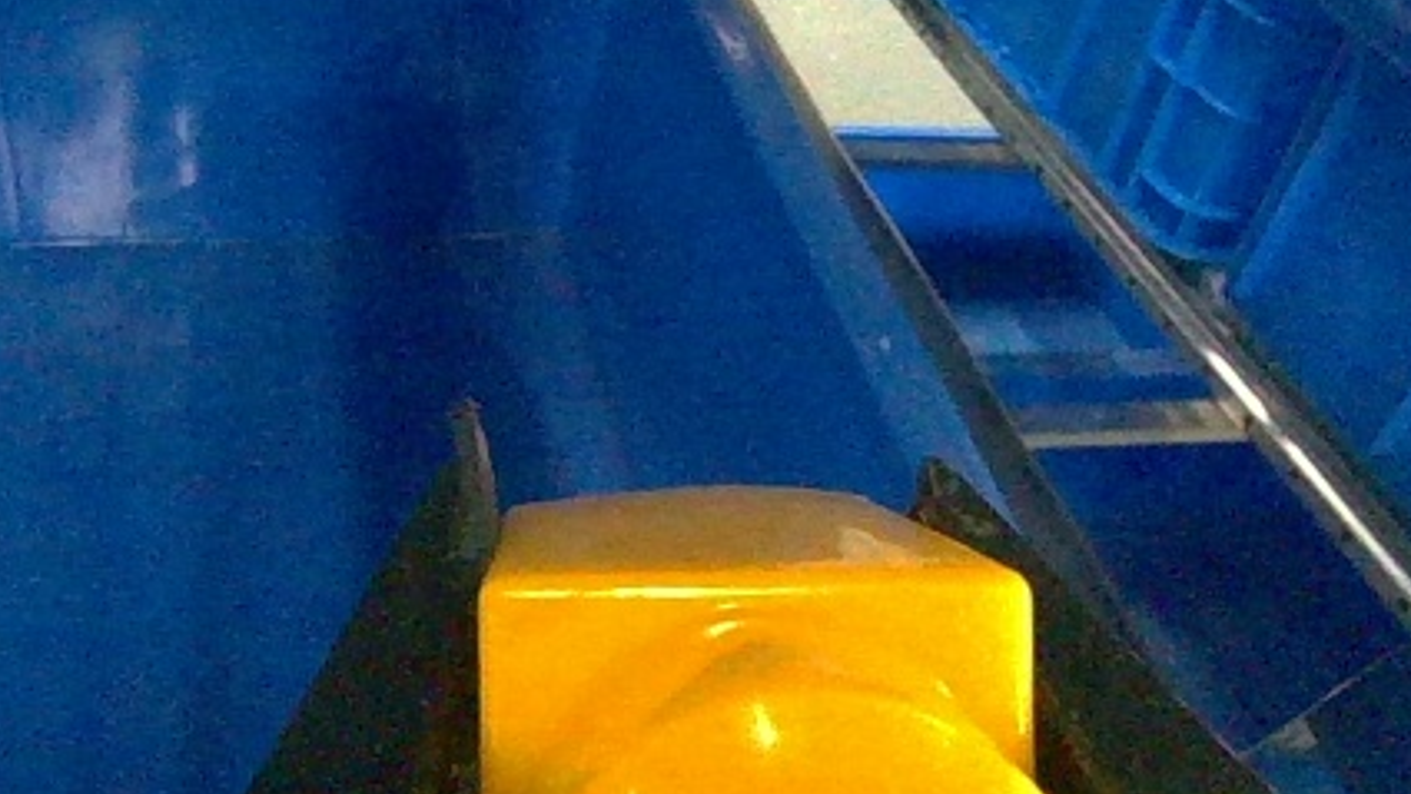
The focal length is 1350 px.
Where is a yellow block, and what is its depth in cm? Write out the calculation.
Pixel: (761, 692)
Endpoints: (483, 735), (1030, 735)
Size in pixels = 1030 - 483 = 547 px
Physical size ≈ 2.9 cm
Distance = focal length × physical size / size in pixels = 1350 × 2.9 / 547 = 7.2 cm
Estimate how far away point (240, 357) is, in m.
0.523
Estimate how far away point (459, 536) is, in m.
0.081
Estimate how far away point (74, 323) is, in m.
0.525
